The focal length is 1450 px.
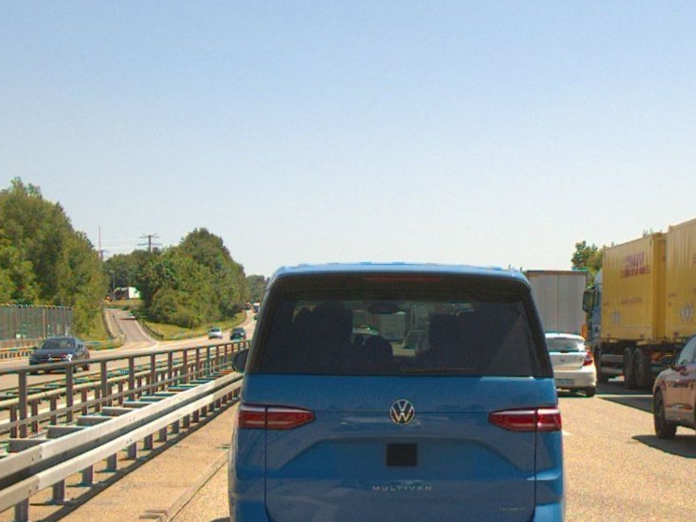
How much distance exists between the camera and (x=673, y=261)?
34.9 metres

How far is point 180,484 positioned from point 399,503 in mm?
6277

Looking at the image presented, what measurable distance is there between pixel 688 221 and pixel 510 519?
26.9 m

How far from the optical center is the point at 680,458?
698 inches

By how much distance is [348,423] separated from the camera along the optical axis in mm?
7647

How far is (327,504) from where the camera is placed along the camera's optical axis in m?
7.63

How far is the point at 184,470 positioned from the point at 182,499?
246 cm

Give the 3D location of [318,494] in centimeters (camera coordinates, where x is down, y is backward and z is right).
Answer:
(118, -764, -16)

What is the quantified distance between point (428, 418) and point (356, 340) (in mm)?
568

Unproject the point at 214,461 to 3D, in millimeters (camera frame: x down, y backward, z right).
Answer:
(2120, -16081, -1481)

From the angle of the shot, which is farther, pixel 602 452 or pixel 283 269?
pixel 602 452

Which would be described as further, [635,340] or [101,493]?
[635,340]

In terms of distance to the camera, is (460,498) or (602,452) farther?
(602,452)

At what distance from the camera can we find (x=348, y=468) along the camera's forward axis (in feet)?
25.0

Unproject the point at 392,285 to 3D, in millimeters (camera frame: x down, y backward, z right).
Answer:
(124, -7748, 239)

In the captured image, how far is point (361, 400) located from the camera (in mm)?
7501

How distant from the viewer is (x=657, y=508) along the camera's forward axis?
1256 centimetres

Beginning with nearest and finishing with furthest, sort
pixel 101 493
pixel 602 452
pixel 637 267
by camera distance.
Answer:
pixel 101 493
pixel 602 452
pixel 637 267

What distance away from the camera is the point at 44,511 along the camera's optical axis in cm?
1148

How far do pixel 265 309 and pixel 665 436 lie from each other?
14789 mm

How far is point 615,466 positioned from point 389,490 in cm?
929

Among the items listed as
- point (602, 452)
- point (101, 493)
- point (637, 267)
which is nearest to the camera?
point (101, 493)

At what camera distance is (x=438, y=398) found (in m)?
7.65
